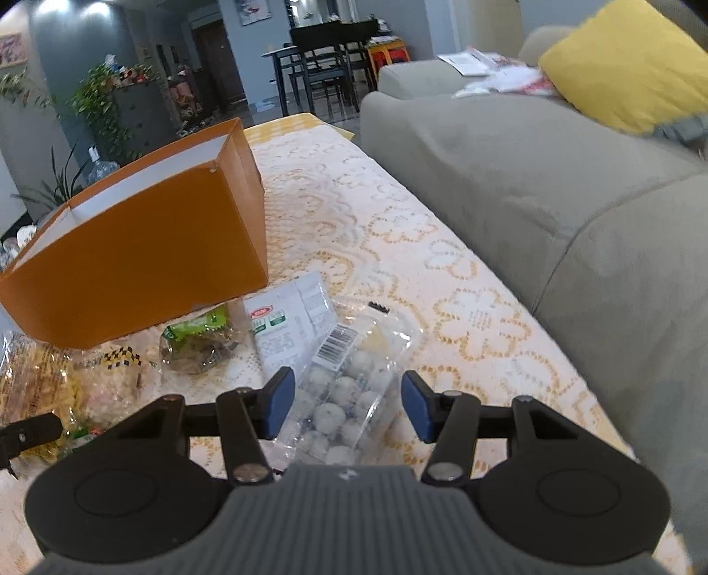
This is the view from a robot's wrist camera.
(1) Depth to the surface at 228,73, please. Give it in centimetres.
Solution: About 447.9 cm from the camera.
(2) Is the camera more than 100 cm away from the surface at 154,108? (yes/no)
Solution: yes
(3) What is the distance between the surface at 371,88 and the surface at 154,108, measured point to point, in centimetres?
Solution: The distance is about 232.4 cm.
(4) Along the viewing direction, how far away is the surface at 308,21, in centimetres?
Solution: Around 382.7 cm.
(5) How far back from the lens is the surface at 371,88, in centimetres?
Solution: About 288.7 cm from the camera.
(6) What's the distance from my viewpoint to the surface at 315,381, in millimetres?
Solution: I'd estimate 165 mm.
